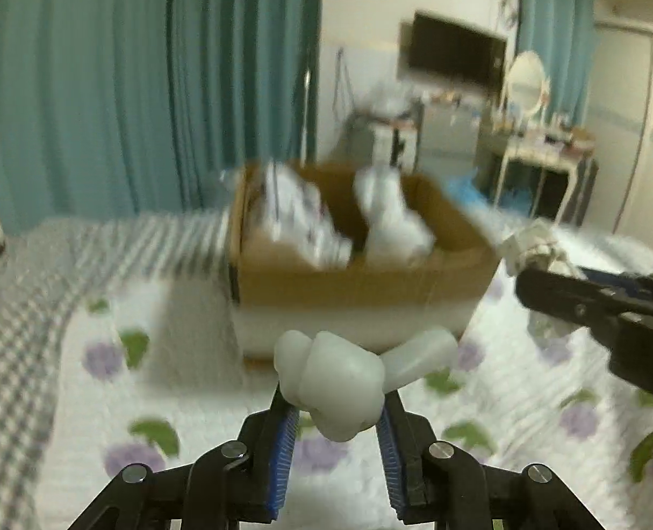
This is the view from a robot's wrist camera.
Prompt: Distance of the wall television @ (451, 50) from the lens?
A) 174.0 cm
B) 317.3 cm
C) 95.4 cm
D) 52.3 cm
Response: A) 174.0 cm

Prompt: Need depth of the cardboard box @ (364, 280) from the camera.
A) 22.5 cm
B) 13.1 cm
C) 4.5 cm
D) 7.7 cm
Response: A) 22.5 cm

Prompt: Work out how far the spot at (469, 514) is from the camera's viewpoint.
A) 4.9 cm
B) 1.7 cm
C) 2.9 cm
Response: A) 4.9 cm

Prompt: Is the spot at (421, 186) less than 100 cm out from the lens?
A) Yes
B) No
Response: A) Yes

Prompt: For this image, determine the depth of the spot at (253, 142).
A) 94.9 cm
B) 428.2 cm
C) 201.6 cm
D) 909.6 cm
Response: C) 201.6 cm

